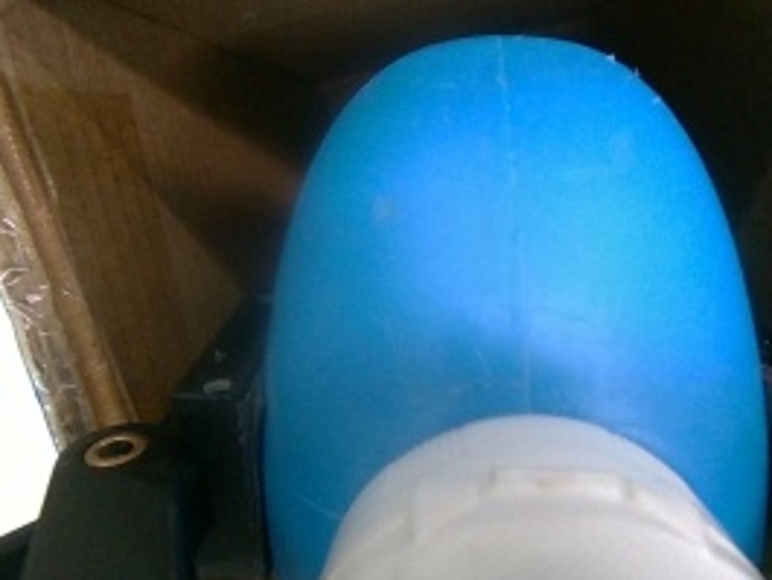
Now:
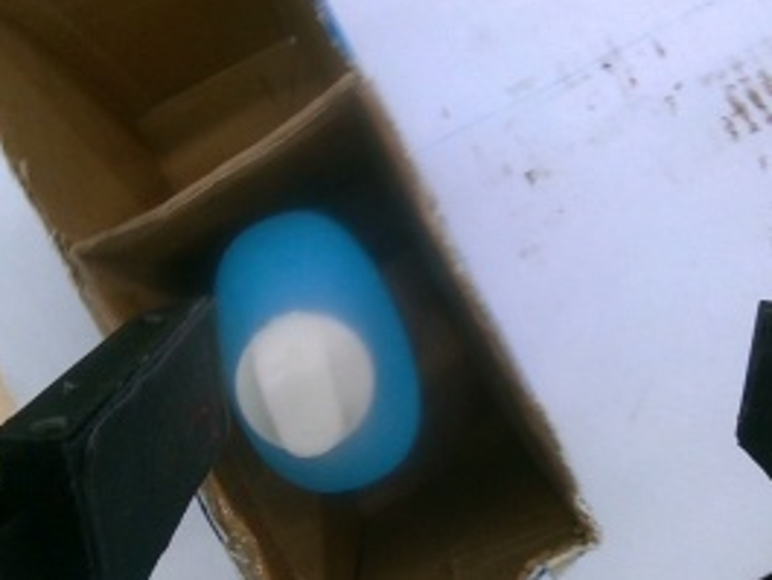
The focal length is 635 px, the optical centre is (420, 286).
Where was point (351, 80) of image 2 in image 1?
out of view
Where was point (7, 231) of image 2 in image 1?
out of view
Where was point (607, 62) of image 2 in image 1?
out of view
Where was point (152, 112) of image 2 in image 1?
out of view
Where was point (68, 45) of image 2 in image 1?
out of view
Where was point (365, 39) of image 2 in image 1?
out of view
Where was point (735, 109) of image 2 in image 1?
out of view
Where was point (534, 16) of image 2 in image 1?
out of view
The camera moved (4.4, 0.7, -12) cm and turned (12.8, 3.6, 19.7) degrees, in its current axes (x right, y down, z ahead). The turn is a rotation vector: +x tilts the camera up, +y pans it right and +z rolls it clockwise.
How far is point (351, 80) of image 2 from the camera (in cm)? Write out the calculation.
Same point in image 1: out of view, so can't triangulate
Depth by eye ~ 18.1 cm
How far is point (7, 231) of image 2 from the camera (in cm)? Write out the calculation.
Same point in image 1: out of view, so can't triangulate
Depth by eye ~ 34.4 cm
